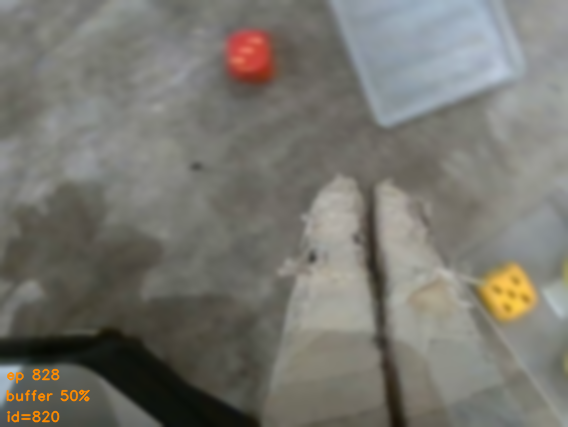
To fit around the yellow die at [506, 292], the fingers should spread 5.4 centimeters.
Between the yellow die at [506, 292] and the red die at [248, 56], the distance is 38.8 centimeters.
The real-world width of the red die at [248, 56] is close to 5.3 centimeters.
